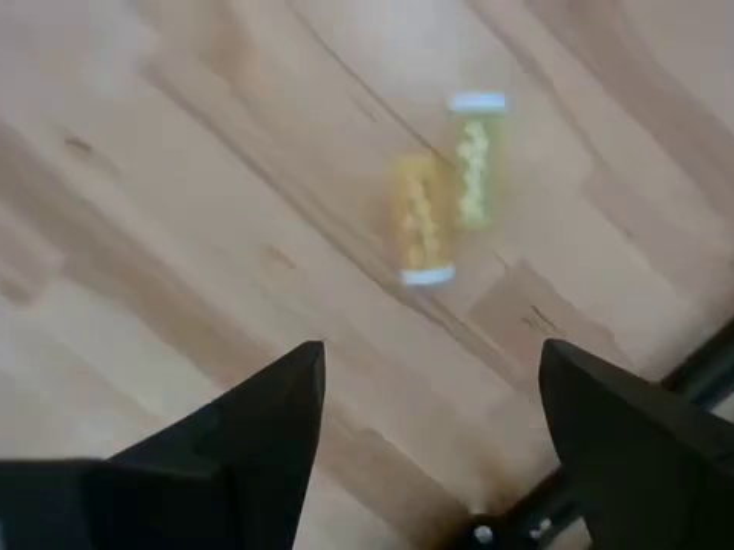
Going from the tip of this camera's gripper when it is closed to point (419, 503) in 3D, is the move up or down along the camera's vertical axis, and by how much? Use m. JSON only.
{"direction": "down", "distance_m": 0.123}

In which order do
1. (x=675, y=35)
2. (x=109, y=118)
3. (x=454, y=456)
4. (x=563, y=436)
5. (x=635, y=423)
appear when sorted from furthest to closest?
(x=454, y=456)
(x=109, y=118)
(x=675, y=35)
(x=563, y=436)
(x=635, y=423)

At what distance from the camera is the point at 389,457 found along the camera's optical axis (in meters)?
0.297

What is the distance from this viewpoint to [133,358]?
29.7 cm

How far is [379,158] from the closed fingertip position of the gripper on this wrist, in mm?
168

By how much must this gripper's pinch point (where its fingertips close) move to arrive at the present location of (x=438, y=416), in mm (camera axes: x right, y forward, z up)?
(27, 179, -64)

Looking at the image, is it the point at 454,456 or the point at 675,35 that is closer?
the point at 675,35

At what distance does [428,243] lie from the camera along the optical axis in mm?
258

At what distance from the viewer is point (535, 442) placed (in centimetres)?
28.6

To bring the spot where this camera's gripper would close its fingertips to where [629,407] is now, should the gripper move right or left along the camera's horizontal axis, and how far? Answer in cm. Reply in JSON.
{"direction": "right", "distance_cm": 2.3}

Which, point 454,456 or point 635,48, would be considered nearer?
point 635,48

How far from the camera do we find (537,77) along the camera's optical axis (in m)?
0.240

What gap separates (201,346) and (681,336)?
0.892ft

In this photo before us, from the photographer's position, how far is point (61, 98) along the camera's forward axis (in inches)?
10.41

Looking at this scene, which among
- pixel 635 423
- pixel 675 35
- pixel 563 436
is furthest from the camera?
pixel 675 35

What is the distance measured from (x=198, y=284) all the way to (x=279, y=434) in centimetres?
22.3

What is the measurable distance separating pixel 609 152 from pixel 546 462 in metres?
0.181

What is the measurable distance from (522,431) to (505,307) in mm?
77

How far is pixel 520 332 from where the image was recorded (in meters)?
0.271

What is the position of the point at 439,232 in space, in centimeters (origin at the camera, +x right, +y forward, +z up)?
(3.8, 25.5, 2.2)

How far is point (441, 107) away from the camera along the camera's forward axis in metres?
0.248

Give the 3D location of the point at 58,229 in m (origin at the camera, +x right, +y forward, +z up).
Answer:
(-0.173, 0.282, 0.025)

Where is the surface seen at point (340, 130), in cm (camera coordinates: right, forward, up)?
(-1.4, 25.5, 7.5)

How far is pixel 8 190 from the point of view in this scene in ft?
0.916

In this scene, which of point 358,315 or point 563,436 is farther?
point 358,315

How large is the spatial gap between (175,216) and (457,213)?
15.4 cm

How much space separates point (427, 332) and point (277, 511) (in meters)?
0.206
